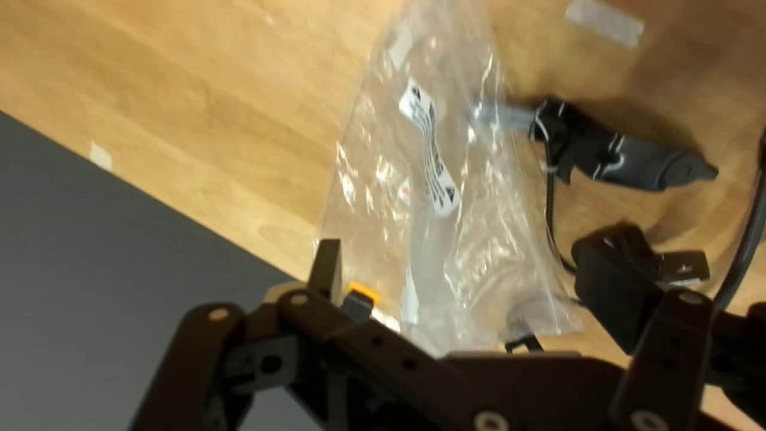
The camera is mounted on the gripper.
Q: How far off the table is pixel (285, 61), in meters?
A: 0.000 metres
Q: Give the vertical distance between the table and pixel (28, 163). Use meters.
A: 0.017 metres
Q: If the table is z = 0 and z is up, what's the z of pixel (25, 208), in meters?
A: 0.041 metres
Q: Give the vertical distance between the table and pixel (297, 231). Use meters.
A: 0.000 metres
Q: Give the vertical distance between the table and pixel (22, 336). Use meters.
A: 0.114 metres
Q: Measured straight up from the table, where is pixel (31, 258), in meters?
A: 0.065 metres
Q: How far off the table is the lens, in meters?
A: 0.283 metres
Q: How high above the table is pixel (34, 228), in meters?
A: 0.047 metres
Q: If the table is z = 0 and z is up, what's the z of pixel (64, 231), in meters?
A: 0.030 metres
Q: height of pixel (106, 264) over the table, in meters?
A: 0.021 metres
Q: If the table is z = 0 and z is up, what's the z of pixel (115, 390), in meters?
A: 0.097 metres
